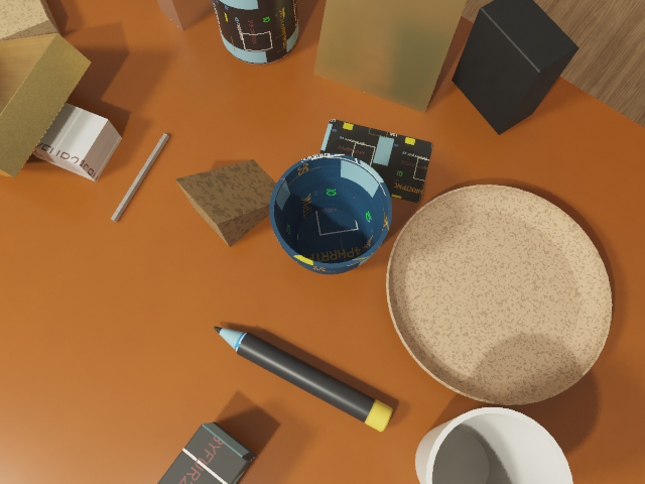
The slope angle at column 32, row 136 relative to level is 59°.
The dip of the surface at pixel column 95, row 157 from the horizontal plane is 90°.
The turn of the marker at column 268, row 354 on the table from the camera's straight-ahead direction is 62°.
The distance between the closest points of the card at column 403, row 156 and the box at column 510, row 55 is 0.05 m.
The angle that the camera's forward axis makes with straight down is 18°.
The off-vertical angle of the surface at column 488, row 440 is 7°.
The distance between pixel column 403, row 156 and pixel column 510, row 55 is 0.11 m.
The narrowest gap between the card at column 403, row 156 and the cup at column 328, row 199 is 0.02 m.
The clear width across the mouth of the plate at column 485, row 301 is 0.15 m.
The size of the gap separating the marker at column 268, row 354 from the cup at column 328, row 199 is 0.06 m.
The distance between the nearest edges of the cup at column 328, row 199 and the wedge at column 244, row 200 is 0.02 m.
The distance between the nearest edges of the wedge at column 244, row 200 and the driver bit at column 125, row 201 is 0.05 m.
